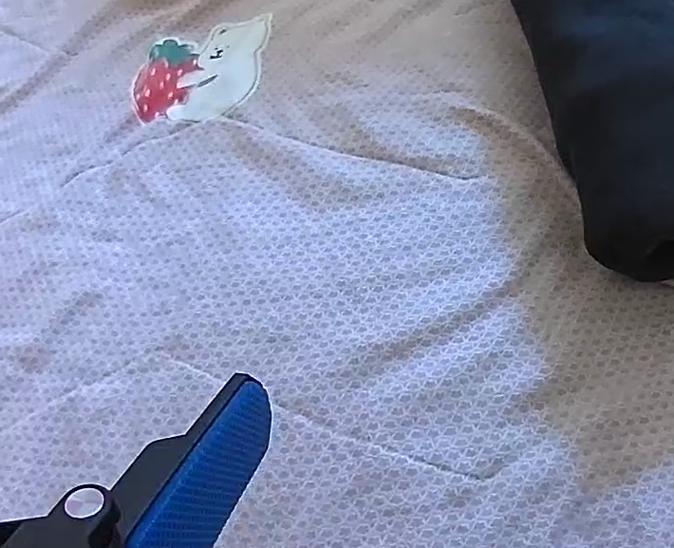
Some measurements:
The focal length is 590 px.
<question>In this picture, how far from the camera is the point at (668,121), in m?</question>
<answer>It's about 0.19m away.</answer>
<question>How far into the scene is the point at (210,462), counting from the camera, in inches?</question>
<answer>Maybe 4in.</answer>
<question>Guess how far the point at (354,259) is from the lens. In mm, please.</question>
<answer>242mm, roughly.</answer>
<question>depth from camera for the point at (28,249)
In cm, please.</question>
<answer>That's 26cm.</answer>
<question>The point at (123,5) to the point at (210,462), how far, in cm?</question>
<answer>They're about 36cm apart.</answer>
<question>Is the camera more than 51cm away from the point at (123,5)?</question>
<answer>no</answer>
